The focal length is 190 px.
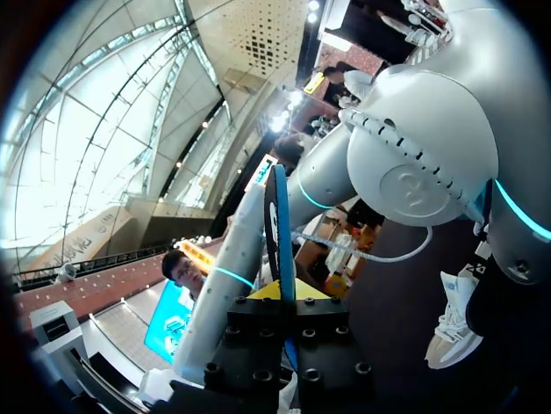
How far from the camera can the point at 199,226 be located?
728.3 centimetres

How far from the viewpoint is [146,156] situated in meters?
4.040

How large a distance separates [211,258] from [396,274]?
16.220 ft

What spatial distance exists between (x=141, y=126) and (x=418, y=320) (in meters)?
5.526

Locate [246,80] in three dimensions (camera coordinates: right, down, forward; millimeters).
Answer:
(-1126, -4482, 5404)

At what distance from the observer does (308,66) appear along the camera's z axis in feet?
17.283

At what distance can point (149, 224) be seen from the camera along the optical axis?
4776 millimetres

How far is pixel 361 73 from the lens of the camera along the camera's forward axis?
5.108 ft

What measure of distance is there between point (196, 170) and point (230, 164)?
1404 mm

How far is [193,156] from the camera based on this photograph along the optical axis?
221.98 inches

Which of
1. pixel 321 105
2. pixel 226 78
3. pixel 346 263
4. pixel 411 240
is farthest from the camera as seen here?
pixel 321 105

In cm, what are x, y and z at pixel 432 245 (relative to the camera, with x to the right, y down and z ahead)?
(52.0, 12.7, 44.3)

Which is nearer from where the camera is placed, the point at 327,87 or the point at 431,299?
the point at 431,299

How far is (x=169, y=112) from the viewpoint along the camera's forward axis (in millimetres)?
4042

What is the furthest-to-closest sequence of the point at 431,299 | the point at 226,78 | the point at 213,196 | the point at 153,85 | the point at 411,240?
the point at 213,196 > the point at 226,78 > the point at 153,85 > the point at 411,240 > the point at 431,299

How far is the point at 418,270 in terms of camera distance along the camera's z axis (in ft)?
1.498

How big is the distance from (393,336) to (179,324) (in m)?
1.603

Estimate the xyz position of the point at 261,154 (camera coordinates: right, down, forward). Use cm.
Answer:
(-63.4, -224.2, 765.6)

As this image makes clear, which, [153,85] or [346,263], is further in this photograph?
[153,85]

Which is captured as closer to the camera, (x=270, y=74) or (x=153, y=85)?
(x=153, y=85)

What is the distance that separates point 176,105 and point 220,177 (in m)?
3.443

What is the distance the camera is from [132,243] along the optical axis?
4.160 meters

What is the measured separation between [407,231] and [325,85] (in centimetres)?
652.5
